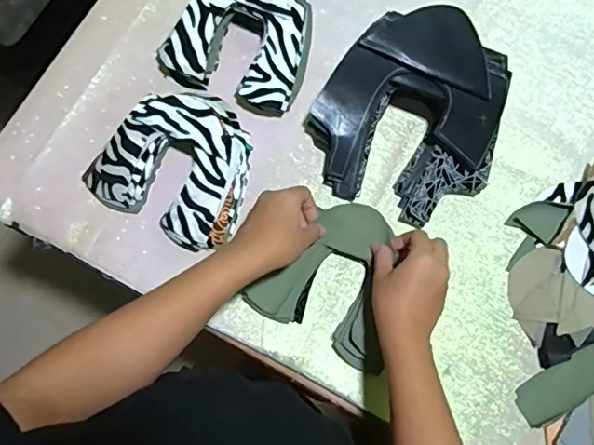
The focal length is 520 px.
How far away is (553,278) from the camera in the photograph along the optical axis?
0.553 meters

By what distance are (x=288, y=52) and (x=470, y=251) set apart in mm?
302

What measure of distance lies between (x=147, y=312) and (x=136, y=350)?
3.3cm

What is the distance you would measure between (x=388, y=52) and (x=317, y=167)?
0.484ft

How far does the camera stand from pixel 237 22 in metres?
0.650

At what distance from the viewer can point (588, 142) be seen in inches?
23.59

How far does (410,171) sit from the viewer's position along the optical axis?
1.931 feet

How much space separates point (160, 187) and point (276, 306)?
19.4cm

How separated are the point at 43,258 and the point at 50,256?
18 mm

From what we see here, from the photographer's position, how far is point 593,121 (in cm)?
60.8

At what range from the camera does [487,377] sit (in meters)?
0.546

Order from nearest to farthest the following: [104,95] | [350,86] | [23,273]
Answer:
[350,86] → [104,95] → [23,273]

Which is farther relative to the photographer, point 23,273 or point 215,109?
point 23,273

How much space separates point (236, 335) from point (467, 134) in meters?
0.324

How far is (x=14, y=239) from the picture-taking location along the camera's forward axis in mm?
1358

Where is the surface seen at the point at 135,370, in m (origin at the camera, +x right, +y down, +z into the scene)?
(-0.117, 0.107, 0.378)

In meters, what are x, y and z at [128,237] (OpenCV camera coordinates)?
(-0.188, 0.017, 0.583)

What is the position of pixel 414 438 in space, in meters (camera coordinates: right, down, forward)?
(0.090, 0.164, 0.396)

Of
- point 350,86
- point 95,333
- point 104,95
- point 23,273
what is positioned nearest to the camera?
point 95,333

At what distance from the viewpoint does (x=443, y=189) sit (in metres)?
0.575

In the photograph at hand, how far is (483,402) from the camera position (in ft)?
1.771

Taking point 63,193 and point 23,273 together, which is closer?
point 63,193
